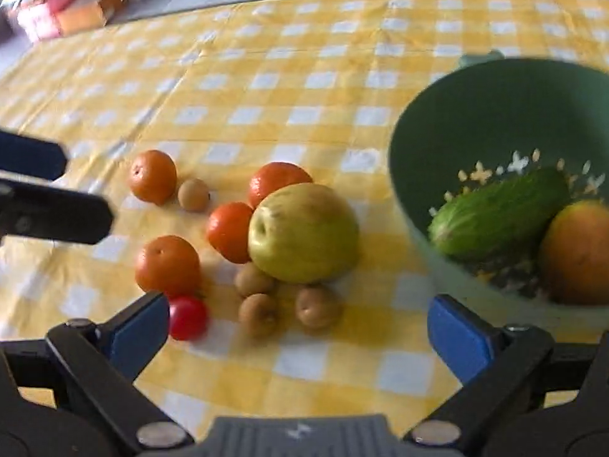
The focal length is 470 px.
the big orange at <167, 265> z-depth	30.0 cm
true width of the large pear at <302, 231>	6.6 cm
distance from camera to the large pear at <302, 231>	26.2 cm
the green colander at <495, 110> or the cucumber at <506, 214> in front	The cucumber
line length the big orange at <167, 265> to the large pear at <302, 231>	10.0 cm
